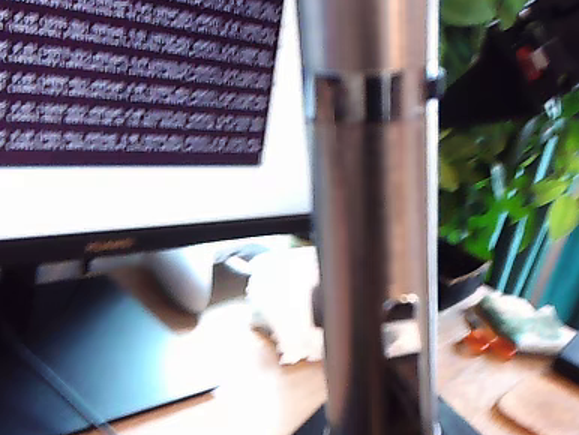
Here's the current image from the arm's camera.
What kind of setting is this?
A desk with a monitor
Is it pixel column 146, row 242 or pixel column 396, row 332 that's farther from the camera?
pixel column 146, row 242
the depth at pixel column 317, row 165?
8.1 centimetres
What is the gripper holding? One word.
Nothing
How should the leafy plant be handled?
Gently, without bending its leaves
